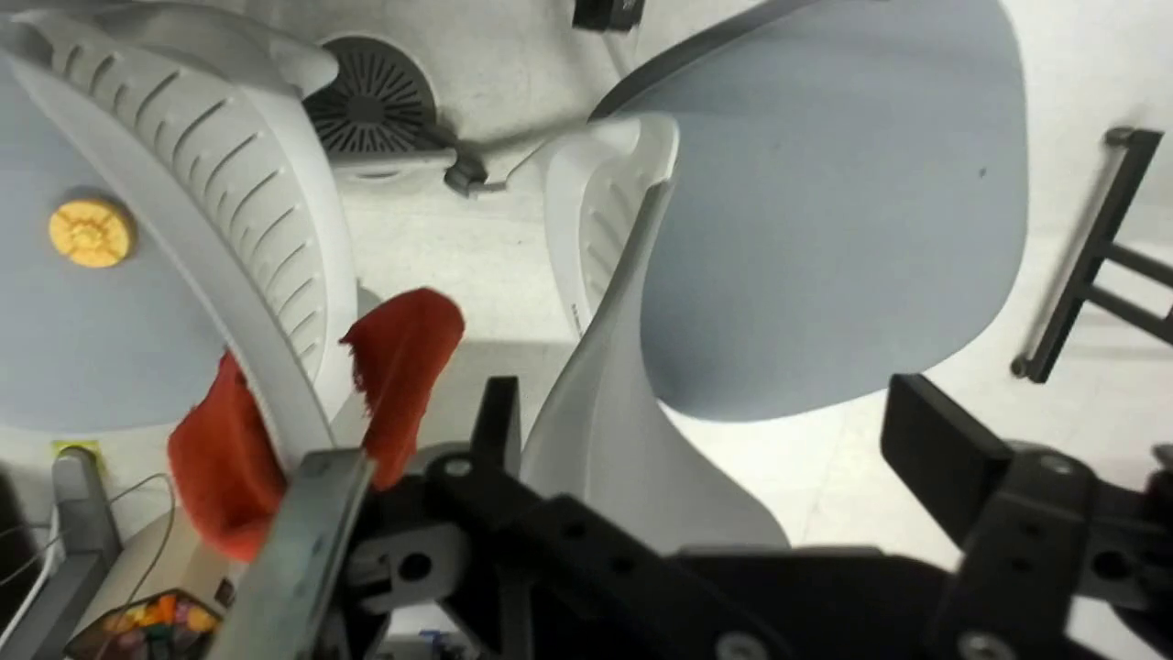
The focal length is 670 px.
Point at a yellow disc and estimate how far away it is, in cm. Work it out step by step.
Position in the image: (92, 225)
Edge pixels: (92, 199), (92, 267)
Size in the image = 267 - 199 = 68 px
Physical size ≈ 7.2 cm
Depth = focal length × physical size / size in the image = 670 × 7.2 / 68 = 70.9 cm
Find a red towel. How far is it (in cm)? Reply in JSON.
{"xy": [405, 337], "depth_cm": 47.5}
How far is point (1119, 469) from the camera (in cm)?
176.2
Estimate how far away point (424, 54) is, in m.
1.129
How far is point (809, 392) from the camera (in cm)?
81.4
